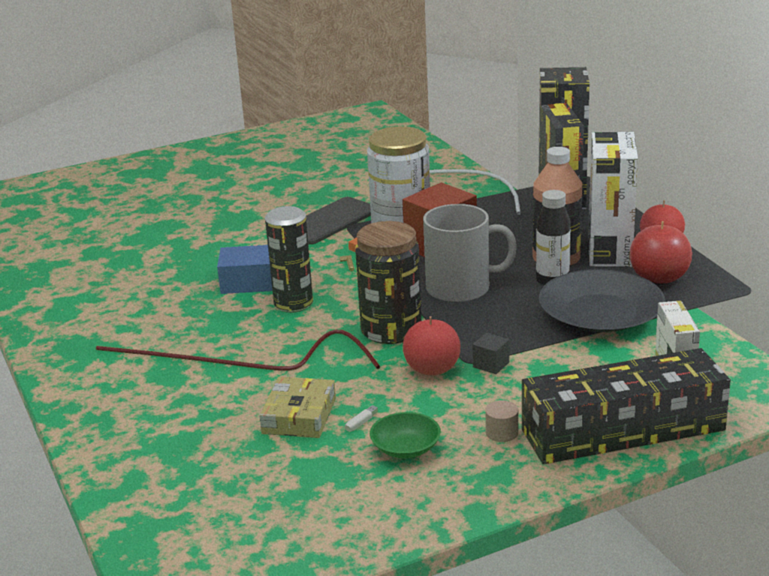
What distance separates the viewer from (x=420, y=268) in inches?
68.95

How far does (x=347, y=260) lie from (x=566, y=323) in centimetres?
34.7

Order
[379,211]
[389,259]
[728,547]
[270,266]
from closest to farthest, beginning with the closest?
[389,259] < [270,266] < [379,211] < [728,547]

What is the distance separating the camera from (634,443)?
4.448 ft

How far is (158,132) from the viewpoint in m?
4.635

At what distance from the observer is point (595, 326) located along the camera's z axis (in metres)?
1.580

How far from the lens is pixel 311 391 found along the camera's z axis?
1.440m

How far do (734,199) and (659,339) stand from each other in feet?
1.917

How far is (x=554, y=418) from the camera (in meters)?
1.314

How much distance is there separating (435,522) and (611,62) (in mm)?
1177

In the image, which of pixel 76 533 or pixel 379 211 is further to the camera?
pixel 76 533

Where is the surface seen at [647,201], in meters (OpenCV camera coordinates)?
(0.461, -0.152, 2.201)

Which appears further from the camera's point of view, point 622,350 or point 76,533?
point 76,533

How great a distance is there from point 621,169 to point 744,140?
1.197 ft

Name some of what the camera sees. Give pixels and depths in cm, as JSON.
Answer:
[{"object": "box", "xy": [624, 405], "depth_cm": 132.8}, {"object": "plate", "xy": [601, 299], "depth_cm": 164.0}]

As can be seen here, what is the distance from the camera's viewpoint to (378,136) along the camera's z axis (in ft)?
5.954

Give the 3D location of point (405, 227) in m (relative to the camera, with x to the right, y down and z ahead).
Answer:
(0.025, -0.075, 1.551)

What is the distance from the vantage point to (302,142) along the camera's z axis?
2.203 meters
